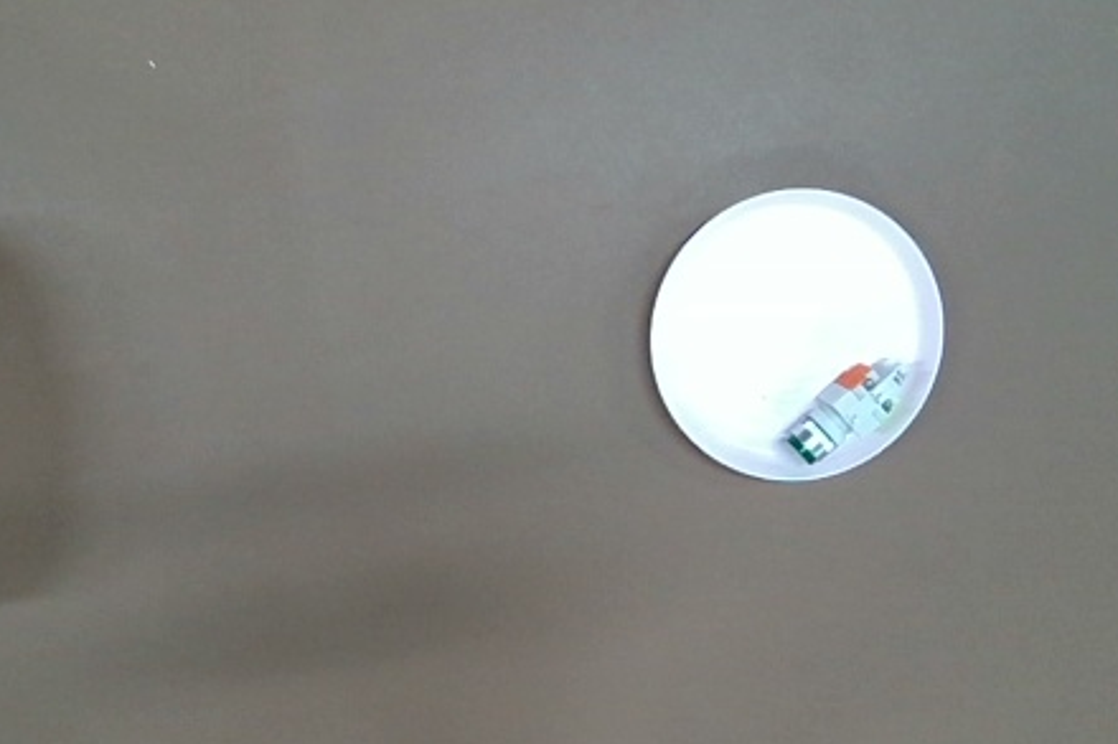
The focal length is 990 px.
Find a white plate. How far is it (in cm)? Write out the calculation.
Location: (801, 285)
Edges: (651, 333), (941, 333)
Size in the image = 941 - 651 = 290 px
Real size ≈ 18.3 cm
Depth = focal length × real size / size in the image = 990 × 18.3 / 290 = 62.5 cm
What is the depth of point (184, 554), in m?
0.67
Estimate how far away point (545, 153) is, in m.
0.62
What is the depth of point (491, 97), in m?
0.62
